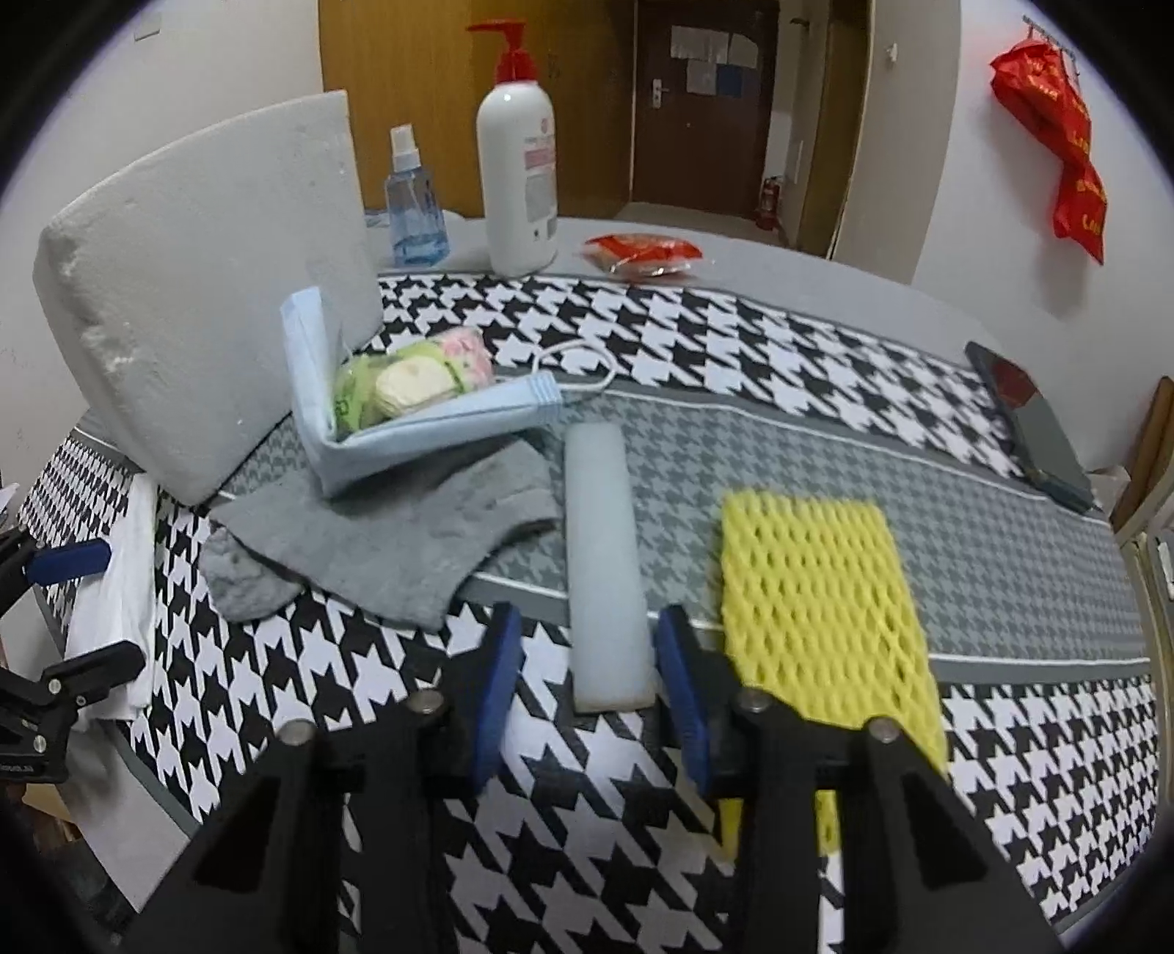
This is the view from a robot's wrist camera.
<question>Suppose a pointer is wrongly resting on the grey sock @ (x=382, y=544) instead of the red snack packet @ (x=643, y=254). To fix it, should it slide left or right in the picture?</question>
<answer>right</answer>
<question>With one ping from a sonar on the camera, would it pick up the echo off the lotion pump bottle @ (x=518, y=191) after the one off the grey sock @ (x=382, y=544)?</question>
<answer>yes</answer>
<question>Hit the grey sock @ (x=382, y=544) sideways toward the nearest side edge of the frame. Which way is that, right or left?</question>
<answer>left</answer>
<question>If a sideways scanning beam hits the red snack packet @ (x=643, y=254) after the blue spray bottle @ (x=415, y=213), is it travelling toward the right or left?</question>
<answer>right</answer>
